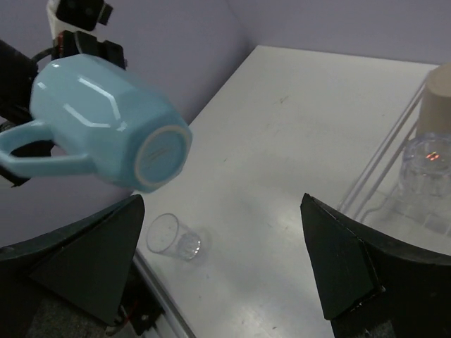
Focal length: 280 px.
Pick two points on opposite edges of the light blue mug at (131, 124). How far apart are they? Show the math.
Physical span ~ 12.3 cm
Edge pixels: (31, 112), (190, 132)
Apparent span = sqrt((190 - 31)**2 + (132 - 112)**2) = 160 px
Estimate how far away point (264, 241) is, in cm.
53.3
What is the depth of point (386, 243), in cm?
8.2
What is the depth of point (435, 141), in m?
0.345
